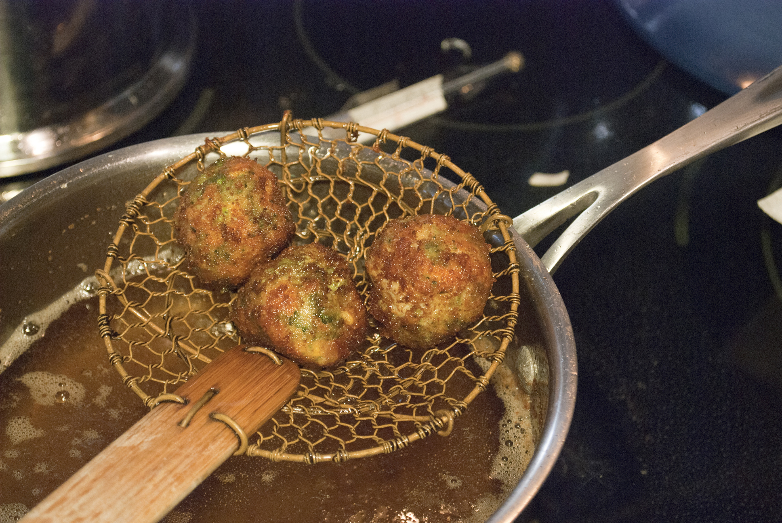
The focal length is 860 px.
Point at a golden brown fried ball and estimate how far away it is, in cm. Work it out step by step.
Pixel: (427, 278)
Opposite edges: (400, 342), (454, 219)
Size in pixels = √((454 − 400)² + (342 − 219)²) = 134 px
Actual size ≈ 4.1 cm
Distance = focal length × actual size ÷ size in pixels = 860 × 4.1 ÷ 134 = 26.3 cm
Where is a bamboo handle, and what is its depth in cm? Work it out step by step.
Pixel: (173, 446)
Opposite edges: (24, 521), (291, 362)
Size in pixels = √((291 − 24)² + (521 − 362)²) = 311 px
Actual size ≈ 8.6 cm
Distance = focal length × actual size ÷ size in pixels = 860 × 8.6 ÷ 311 = 23.8 cm
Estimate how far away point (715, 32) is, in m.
0.37
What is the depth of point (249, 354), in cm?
26.4
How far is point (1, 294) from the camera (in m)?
0.29
